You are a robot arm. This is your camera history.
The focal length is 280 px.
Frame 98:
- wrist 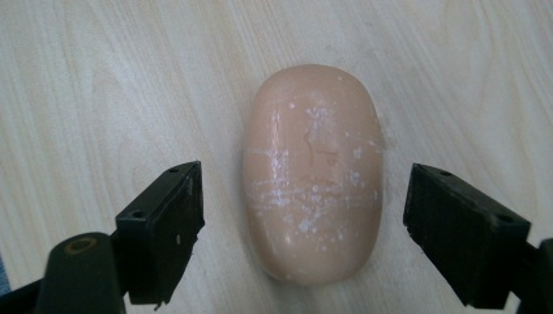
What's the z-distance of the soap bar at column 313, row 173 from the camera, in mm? Roughly 109 millimetres
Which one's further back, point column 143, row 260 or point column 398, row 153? Point column 398, row 153
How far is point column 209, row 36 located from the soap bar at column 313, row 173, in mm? Roughly 87 millimetres
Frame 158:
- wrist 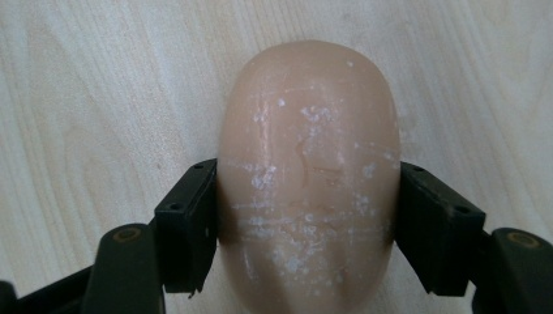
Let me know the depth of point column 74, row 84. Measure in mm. Roughly 103 millimetres
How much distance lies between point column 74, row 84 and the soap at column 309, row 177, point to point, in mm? Roughly 94 millimetres
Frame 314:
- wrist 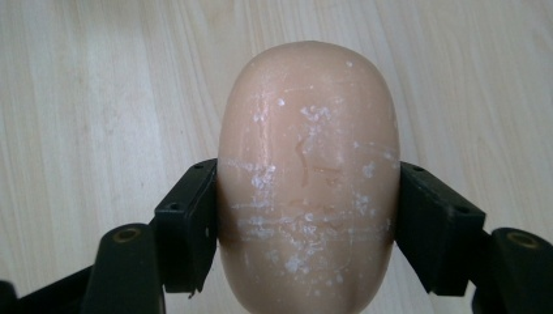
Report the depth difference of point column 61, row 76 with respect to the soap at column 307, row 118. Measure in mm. Roughly 134 millimetres
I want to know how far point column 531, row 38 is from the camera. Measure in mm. Roughly 218 millimetres
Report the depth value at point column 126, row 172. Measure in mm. Roughly 198 millimetres
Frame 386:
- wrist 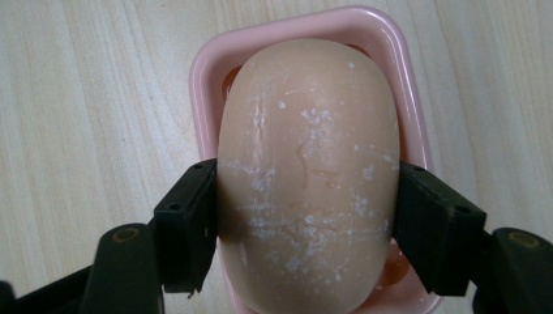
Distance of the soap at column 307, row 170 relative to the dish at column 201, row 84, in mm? Roughly 58 millimetres
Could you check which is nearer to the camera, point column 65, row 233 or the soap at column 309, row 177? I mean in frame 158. The soap at column 309, row 177
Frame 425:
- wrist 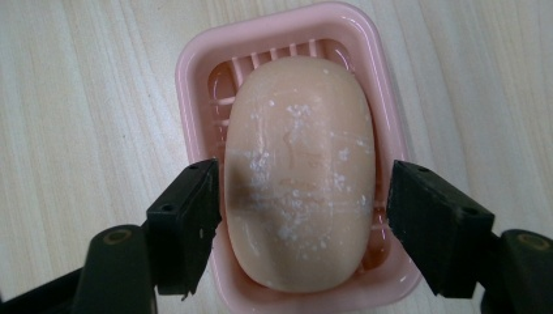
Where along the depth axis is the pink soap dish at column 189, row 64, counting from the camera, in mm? Roughly 111 millimetres
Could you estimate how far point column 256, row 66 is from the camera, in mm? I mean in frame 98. Roughly 139 millimetres
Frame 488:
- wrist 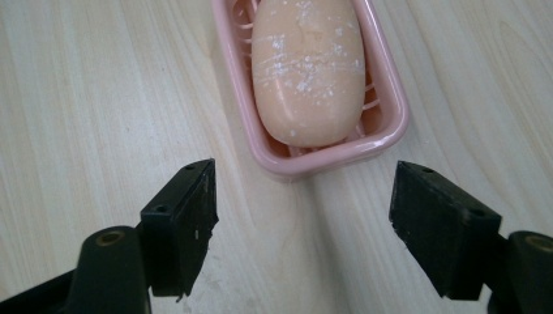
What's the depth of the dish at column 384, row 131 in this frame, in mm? Roughly 138 millimetres
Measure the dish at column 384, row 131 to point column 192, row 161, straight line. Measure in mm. Roughly 113 millimetres
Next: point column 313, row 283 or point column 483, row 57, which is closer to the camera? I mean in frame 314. Point column 313, row 283
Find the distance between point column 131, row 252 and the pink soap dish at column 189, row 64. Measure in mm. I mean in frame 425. Roughly 77 millimetres
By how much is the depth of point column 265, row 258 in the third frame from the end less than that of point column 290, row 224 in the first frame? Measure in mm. 31 millimetres
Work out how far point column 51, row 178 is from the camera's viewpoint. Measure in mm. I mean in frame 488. Roughly 181 millimetres
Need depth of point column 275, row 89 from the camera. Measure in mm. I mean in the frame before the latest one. Roughly 100 millimetres
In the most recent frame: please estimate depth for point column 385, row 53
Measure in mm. Roughly 142 millimetres
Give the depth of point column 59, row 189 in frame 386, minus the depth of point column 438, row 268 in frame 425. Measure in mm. 77 millimetres
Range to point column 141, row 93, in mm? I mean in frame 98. Roughly 137 millimetres
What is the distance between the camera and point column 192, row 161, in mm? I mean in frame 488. Roughly 177 millimetres
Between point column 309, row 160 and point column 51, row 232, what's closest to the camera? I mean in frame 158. Point column 309, row 160
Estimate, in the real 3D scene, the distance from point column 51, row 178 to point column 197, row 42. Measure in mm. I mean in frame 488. Roughly 129 millimetres
